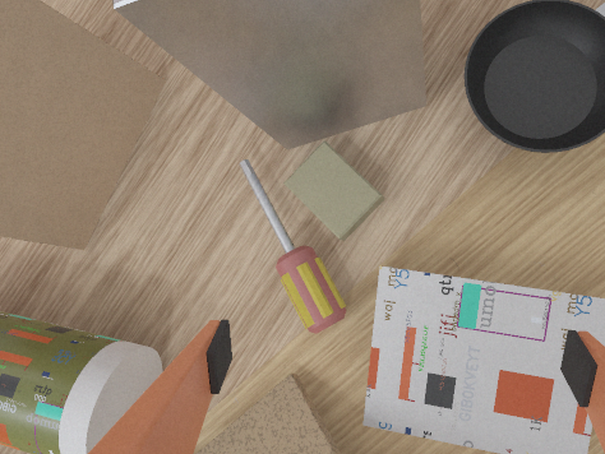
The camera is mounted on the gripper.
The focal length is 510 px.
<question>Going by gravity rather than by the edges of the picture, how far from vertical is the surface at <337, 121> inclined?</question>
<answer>0°</answer>
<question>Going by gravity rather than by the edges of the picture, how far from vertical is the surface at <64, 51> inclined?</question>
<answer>13°</answer>
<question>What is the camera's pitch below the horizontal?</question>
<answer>74°</answer>
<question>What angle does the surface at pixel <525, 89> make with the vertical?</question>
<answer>90°</answer>
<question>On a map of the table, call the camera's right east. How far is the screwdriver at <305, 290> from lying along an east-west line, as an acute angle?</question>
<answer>61°</answer>
